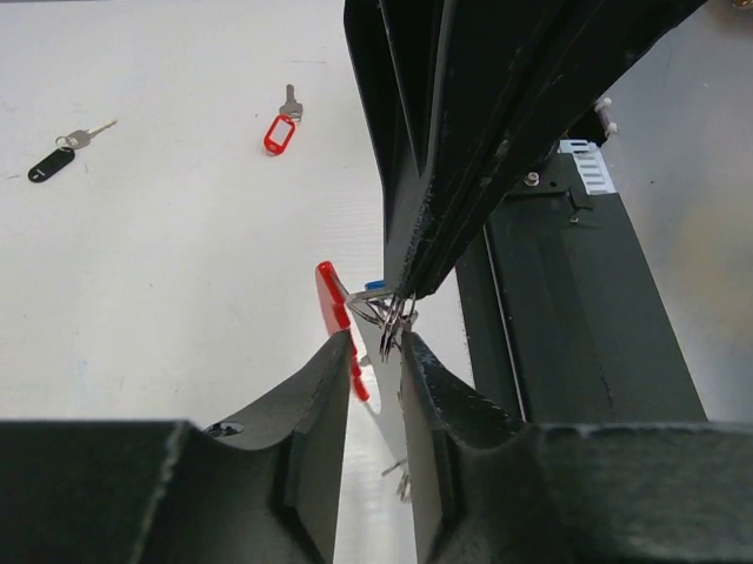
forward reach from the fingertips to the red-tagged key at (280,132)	0.333 metres
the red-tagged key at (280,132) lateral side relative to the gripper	left
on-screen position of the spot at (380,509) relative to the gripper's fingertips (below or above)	below
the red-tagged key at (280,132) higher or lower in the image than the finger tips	higher
